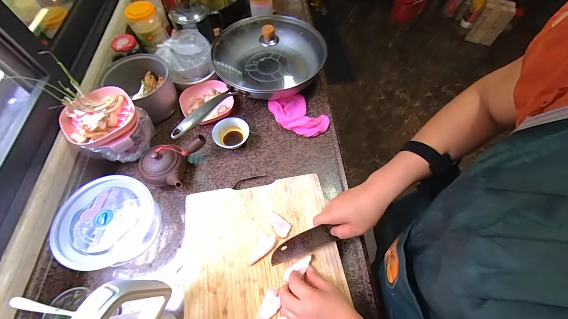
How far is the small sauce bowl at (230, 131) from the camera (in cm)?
63.9
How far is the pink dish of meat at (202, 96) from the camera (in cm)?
70.3
